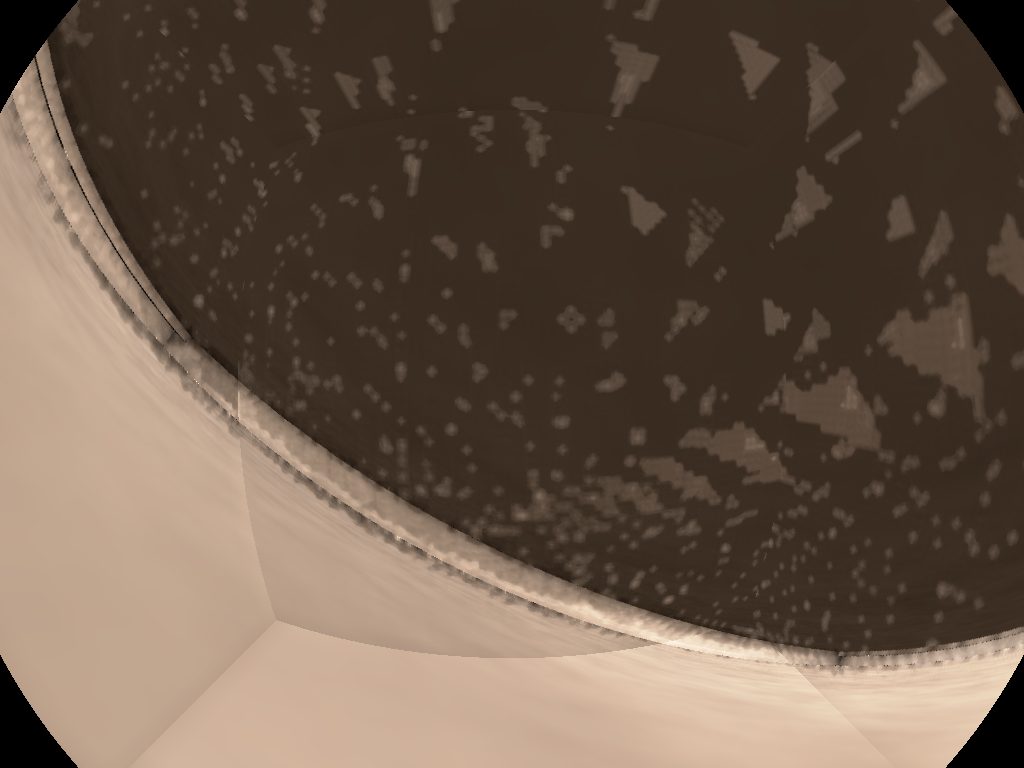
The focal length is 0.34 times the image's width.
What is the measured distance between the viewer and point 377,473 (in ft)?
2.26

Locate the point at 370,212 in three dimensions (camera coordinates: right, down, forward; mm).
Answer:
(-49, -59, 104)

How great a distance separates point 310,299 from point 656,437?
7.75 inches

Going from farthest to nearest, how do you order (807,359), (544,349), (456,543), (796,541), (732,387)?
(456,543) > (796,541) > (544,349) > (732,387) > (807,359)

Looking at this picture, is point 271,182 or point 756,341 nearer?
point 756,341

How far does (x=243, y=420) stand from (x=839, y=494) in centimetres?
120.4

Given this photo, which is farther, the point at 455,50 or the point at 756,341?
the point at 756,341

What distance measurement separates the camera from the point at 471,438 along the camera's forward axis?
23.4 centimetres

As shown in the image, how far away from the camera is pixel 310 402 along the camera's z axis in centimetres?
43.1

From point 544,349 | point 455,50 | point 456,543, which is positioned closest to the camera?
point 455,50

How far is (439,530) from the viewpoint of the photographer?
895mm

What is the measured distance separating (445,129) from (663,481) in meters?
0.18

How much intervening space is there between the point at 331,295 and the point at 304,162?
79mm

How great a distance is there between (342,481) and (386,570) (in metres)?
0.84

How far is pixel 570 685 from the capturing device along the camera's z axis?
0.252 feet

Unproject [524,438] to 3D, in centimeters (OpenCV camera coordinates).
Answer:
(0.7, 3.1, 19.5)

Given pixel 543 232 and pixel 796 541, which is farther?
pixel 796 541

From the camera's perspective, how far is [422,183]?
87mm

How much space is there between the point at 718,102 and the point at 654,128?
0.58 inches

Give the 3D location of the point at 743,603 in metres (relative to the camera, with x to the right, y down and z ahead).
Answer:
(0.343, 0.325, 0.364)

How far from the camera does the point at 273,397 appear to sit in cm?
64.0

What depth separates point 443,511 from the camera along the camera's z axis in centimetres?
67.9

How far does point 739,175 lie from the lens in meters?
0.05
